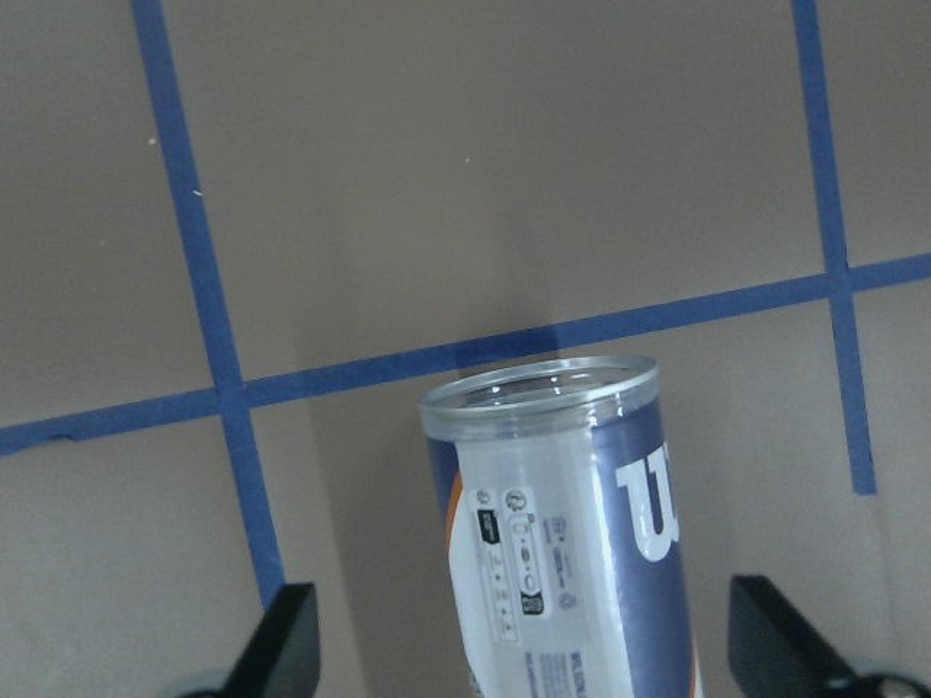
> How far is the can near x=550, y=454 from the fingertips, broken down into sideways, up-down and forward-back? Answer in cm.
1.0 right, then 2.8 up, then 2.4 forward
